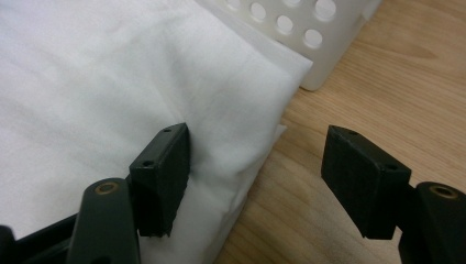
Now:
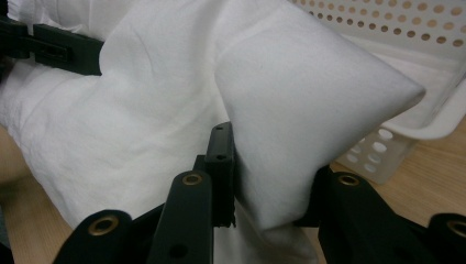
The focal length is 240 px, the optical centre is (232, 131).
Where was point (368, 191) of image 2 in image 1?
on the gripper
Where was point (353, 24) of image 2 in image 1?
out of view
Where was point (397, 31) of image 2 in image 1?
out of view
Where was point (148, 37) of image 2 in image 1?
out of view
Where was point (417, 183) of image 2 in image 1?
[356, 88]
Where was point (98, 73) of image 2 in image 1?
out of view
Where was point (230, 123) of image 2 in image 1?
moved
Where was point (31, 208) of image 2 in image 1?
out of view
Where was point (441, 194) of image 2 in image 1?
[383, 100]
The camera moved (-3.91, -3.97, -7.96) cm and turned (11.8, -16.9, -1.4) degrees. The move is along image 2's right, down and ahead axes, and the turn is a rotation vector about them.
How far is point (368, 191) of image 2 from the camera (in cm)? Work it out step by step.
Same point in image 1: it moves with the camera, so can't triangulate
Estimated depth ≈ 6.7 cm
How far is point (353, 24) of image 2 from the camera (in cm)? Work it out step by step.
Same point in image 1: out of view, so can't triangulate
Estimated depth ≈ 31.7 cm
